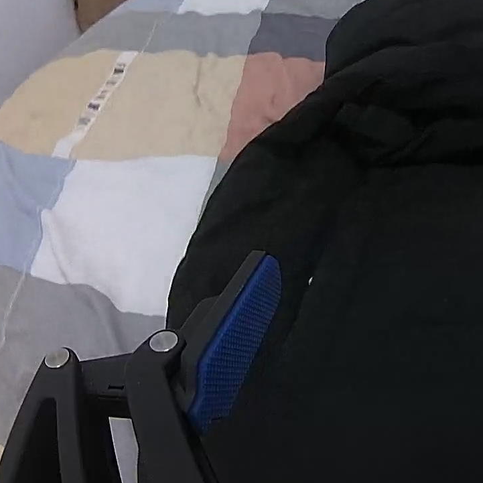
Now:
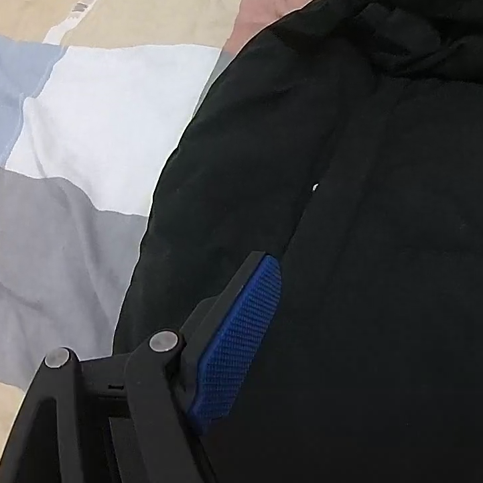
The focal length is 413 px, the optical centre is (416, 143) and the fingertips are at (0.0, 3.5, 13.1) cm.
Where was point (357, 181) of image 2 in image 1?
[349, 268]
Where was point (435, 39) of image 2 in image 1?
[408, 129]
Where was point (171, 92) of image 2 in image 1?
[176, 198]
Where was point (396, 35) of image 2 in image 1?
[371, 131]
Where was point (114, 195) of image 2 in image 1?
[134, 296]
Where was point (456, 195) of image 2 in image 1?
[439, 272]
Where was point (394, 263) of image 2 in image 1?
[385, 337]
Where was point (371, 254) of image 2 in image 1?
[364, 331]
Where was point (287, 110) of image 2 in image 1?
[281, 212]
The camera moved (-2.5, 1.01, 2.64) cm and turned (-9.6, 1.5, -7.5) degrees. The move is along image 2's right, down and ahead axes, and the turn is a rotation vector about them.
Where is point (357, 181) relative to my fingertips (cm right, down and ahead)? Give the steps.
Same point in image 1: (349, 268)
Lens distortion: too large to triangulate
Estimated depth: about 24.2 cm
Right of the camera = (x - centre x) * depth / focal length = (357 - 416) * 24.2 / 413 = -3.5 cm
Down from the camera = (y - centre y) * depth / focal length = (181 - 143) * 24.2 / 413 = 2.2 cm
Offset = (right, down, depth) - fingertips = (-3.5, 2.2, 24.2) - (0.0, 3.5, 13.1) = (-3.5, -1.3, 11.1) cm
Between the fingers? no
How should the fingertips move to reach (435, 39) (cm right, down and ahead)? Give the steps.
Same point in image 1: (408, 129)
Lens distortion: small
Without the rotation = (408, 129) rotated by (9.6, -1.5, 7.5) degrees = (403, 57)
Disparity in x = 403 - 435 = -32 px
Pixels from centre = 403 - 416 = -13 px
Depth = (focal length * move right - pixels from centre * move ahead) / disparity = (413 * (-2.5) - (-13) * 2.64) / (-32) = (-1032.5 - (-34.32)) / (-32) = -998.18 / (-32) = 31.2 cm
Right of the camera: about 1.5 cm
Down from the camera: about -8.1 cm
Offset = (right, down, depth) - fingertips = (1.5, -8.1, 31.2) - (0.0, 3.5, 13.1) = (1.5, -11.6, 18.1) cm
Between the fingers? no
